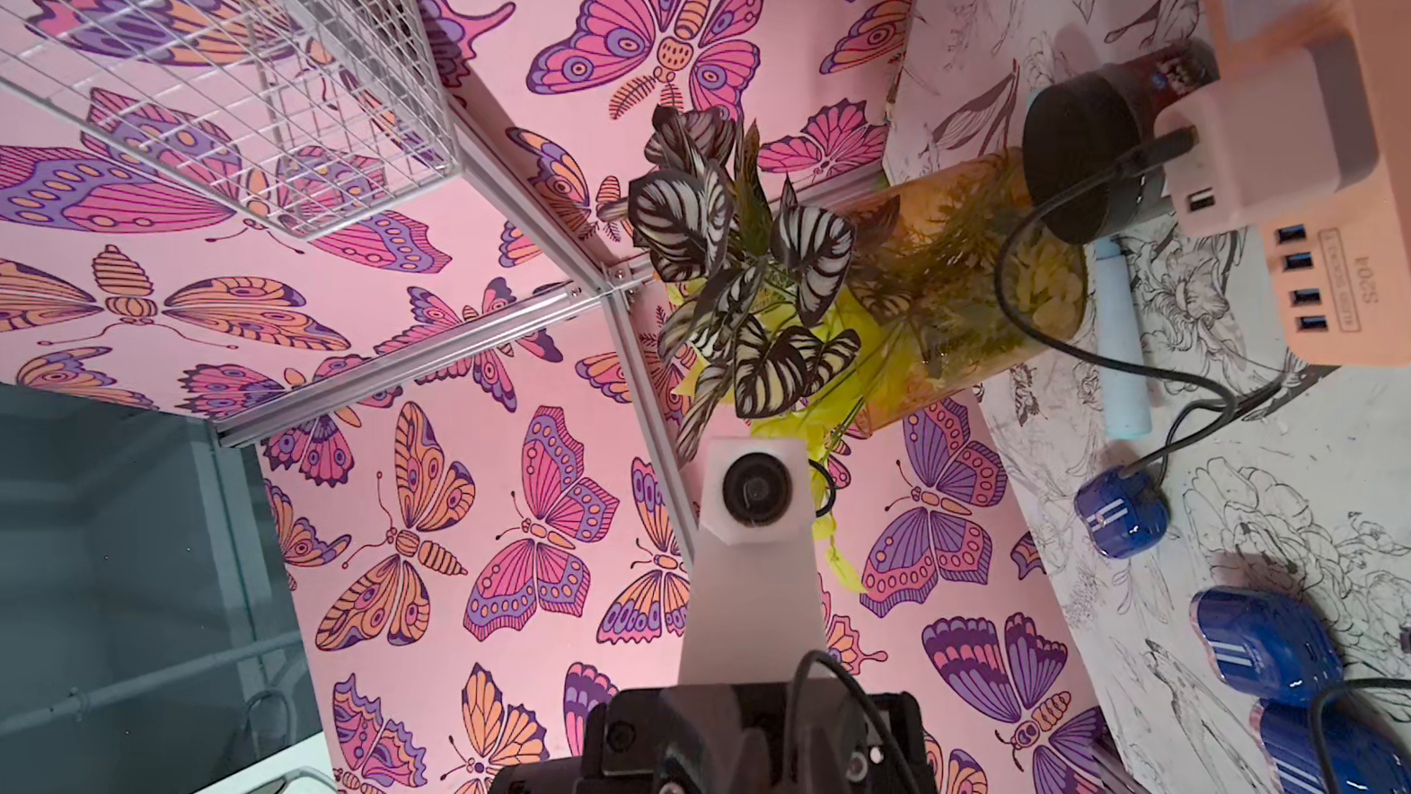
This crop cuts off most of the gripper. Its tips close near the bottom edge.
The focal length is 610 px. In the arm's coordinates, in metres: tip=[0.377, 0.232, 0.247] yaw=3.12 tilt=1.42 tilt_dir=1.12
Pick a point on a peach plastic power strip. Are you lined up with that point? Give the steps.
Peach plastic power strip: at (1390, 200)
Where the gripper would land if lowered straight down: right of the picture
Offset right in the picture ≈ -0.044 m
Offset up in the picture ≈ -0.087 m
Picture right, in the arm's axes = (cos(yaw), sin(yaw)) = (cos(3.12), sin(3.12)) = (-1.000, 0.022)
Picture up, in the arm's axes = (-sin(yaw), cos(yaw)) = (-0.022, -1.000)
Move = offset right × picture right + offset up × picture up = -0.044 × (-1.000, 0.022) + (-0.087) × (-0.022, -1.000) = (0.046, 0.086) m
Target = tip + move = (0.377, 0.232) + (0.046, 0.086) = (0.423, 0.318) m
Length of the move = √(0.046² + 0.086²) = 0.098 m
Lined up (within 0.02 m)? 0.098 ≥ 0.02, so no
